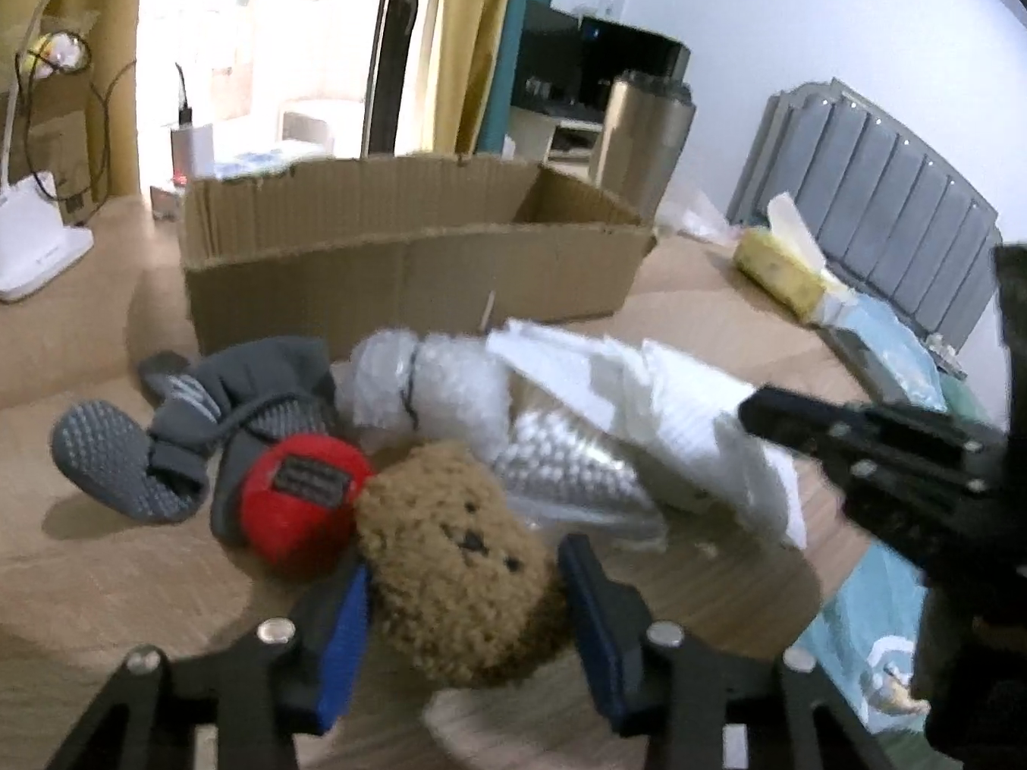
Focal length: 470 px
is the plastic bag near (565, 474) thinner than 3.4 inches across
yes
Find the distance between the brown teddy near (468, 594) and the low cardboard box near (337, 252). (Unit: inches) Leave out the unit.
5.5
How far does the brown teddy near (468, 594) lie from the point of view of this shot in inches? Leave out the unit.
4.0
